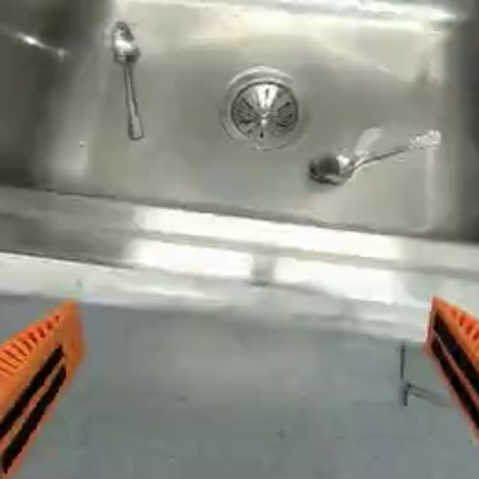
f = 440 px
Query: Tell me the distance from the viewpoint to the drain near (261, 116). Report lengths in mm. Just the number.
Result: 552
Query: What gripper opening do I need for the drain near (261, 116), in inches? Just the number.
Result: 3.6
